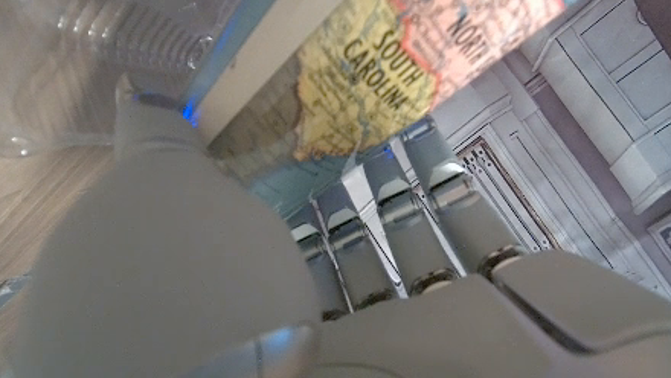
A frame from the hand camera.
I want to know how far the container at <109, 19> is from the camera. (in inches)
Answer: 5.6
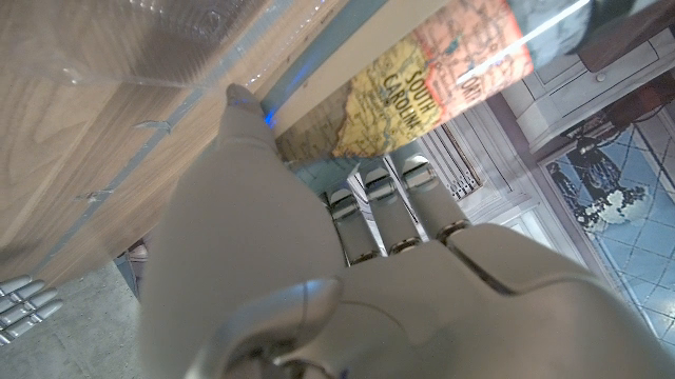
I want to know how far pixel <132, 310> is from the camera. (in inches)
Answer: 31.8
